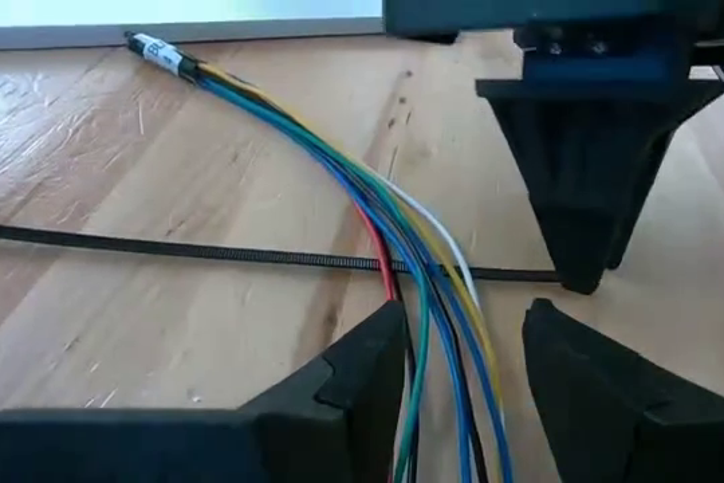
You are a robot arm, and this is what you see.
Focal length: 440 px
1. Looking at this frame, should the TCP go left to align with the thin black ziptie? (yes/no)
yes
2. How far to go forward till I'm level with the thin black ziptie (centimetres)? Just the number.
2.8
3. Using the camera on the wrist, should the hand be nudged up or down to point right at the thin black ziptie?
up
